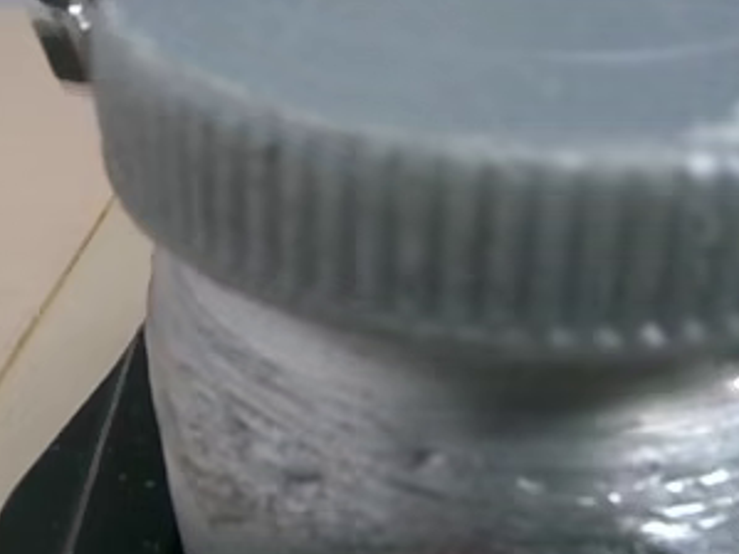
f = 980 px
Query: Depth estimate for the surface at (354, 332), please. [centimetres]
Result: 5.1 cm
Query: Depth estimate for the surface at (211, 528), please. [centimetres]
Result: 5.9 cm
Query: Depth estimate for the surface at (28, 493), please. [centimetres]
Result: 6.6 cm
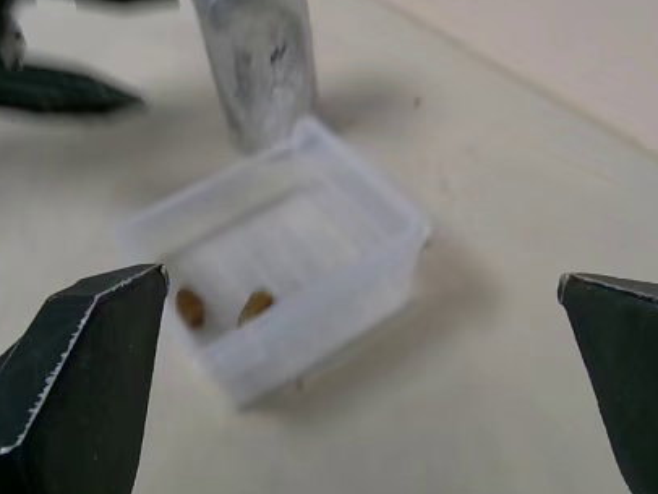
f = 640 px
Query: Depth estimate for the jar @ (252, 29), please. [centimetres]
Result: 29.3 cm
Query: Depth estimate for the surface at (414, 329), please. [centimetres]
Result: 25.2 cm
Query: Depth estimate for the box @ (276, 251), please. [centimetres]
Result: 28.7 cm
